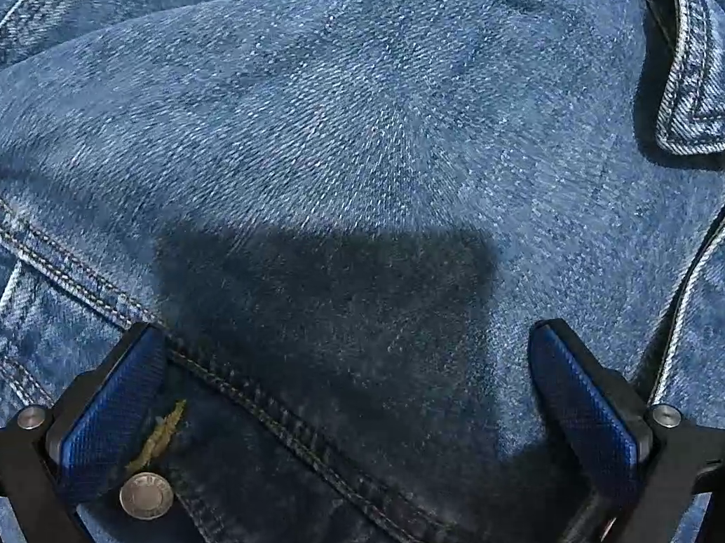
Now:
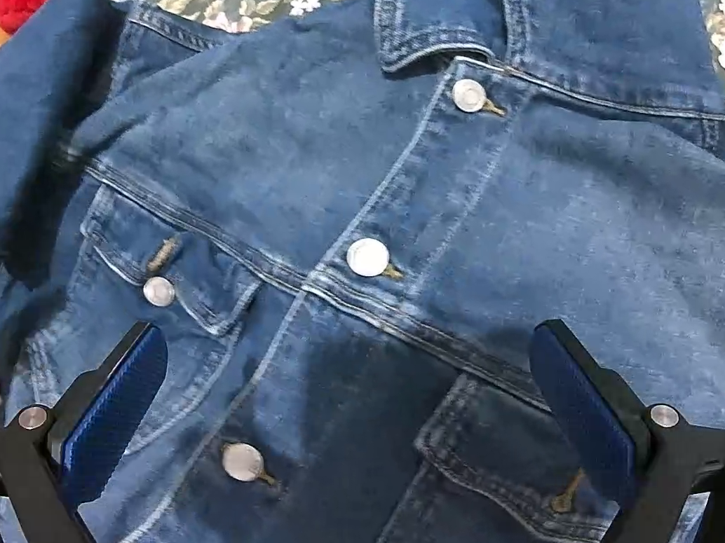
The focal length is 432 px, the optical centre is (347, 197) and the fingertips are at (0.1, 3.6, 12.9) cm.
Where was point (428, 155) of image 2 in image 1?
[702, 326]
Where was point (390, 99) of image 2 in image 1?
[653, 205]
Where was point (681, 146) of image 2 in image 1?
out of view
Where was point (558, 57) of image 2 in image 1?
out of view
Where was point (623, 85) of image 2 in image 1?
out of view
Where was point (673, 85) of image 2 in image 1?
out of view
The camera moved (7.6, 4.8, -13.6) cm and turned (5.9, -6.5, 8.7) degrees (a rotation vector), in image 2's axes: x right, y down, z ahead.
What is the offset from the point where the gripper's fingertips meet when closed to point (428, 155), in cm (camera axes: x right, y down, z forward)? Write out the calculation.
In image 1: (702, 326)
Lens distortion: too large to triangulate
Depth by eye ≈ 20.2 cm
Right of the camera = (x - centre x) * depth / focal length = (428 - 347) * 20.2 / 432 = 3.8 cm
Down from the camera = (y - centre y) * depth / focal length = (155 - 197) * 20.2 / 432 = -2.0 cm
Offset = (right, down, depth) - fingertips = (3.8, -2.0, 20.2) - (0.1, 3.6, 12.9) = (3.7, -5.6, 7.3) cm
Would closing now pinch that exact spot? no
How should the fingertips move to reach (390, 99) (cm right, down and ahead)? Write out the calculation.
In image 1: (653, 205)
Lens distortion: too large to triangulate
Depth by eye ≈ 22.0 cm
Right of the camera = (x - centre x) * depth / focal length = (390 - 347) * 22.0 / 432 = 2.2 cm
Down from the camera = (y - centre y) * depth / focal length = (99 - 197) * 22.0 / 432 = -5.0 cm
Offset = (right, down, depth) - fingertips = (2.2, -5.0, 22.0) - (0.1, 3.6, 12.9) = (2.1, -8.6, 9.1) cm
Would closing now pinch that exact spot? no
